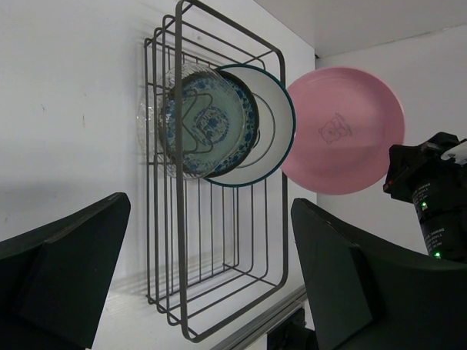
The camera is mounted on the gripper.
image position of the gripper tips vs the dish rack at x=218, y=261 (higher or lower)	higher
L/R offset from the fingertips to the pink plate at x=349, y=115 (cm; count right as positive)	20.7
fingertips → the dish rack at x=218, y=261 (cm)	43.0
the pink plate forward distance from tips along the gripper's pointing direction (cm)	28.6
